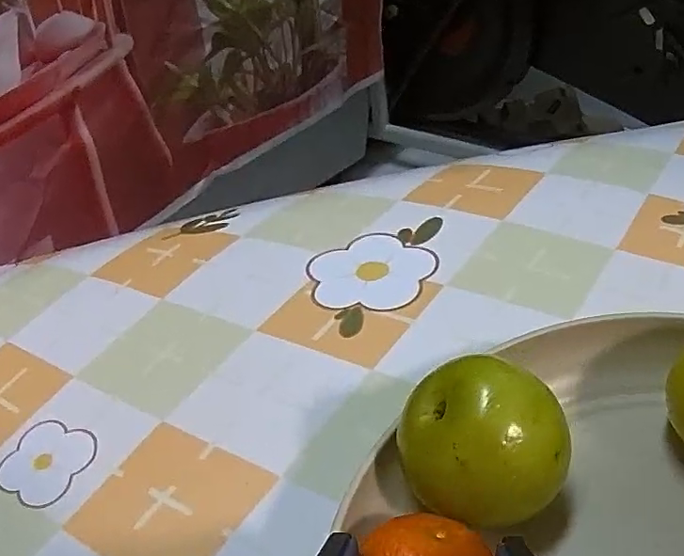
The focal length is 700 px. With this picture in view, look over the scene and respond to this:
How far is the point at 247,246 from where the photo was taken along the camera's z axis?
335mm

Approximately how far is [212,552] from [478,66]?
1.168 metres

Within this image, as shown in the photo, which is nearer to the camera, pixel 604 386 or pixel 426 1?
pixel 604 386

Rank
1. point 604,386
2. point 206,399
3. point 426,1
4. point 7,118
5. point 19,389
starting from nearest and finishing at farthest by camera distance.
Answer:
point 604,386
point 206,399
point 19,389
point 7,118
point 426,1

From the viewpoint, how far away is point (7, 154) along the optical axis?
0.726 m

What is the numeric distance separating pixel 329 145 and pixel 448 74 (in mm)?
268

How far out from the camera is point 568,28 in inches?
43.33

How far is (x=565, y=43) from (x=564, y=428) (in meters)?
1.093

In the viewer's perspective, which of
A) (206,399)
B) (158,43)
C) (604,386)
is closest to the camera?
(604,386)

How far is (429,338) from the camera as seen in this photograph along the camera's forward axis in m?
0.266

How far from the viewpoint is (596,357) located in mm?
219

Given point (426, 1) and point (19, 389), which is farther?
point (426, 1)

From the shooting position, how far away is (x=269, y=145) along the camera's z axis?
3.550 ft

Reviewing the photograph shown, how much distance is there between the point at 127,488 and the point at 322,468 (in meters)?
0.069

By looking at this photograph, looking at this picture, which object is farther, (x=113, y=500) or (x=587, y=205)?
(x=587, y=205)

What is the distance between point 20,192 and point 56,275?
477mm

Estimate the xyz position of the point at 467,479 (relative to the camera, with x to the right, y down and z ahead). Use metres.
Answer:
(0.031, 0.050, 0.167)

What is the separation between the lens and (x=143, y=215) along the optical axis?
92.1cm

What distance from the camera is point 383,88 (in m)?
1.276

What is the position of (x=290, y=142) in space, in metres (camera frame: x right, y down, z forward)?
(-0.085, -0.220, 1.125)

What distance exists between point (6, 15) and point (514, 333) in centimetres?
67.4

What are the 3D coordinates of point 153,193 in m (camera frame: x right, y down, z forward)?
(-0.254, -0.118, 0.927)

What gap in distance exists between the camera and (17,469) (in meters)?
0.241
